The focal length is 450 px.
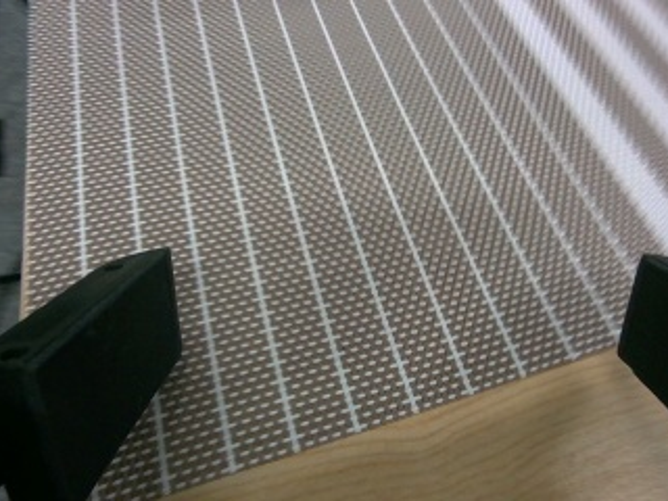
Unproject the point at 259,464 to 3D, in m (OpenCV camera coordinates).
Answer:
(-0.015, 0.042, 0.090)

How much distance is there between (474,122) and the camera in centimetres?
13.1

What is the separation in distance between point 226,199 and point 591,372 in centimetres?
9.6

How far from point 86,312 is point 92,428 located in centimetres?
1.6

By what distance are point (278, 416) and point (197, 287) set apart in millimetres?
35

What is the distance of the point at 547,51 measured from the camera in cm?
14.6

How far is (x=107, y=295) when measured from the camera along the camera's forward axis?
0.069 meters

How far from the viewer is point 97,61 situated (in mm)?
140

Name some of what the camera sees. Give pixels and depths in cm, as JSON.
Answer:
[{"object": "placemat", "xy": [353, 209], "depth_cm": 11.7}]

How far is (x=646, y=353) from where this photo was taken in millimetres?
80

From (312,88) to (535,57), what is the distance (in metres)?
0.074

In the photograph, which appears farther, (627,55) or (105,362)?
(627,55)

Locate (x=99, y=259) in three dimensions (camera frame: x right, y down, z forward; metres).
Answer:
(-0.056, 0.002, 0.110)

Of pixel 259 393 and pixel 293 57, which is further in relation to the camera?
pixel 293 57

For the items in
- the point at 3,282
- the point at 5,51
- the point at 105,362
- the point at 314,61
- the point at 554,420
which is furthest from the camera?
the point at 5,51

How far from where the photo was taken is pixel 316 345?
0.101 meters

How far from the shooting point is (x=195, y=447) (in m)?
0.091

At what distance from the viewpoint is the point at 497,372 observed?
0.098 m
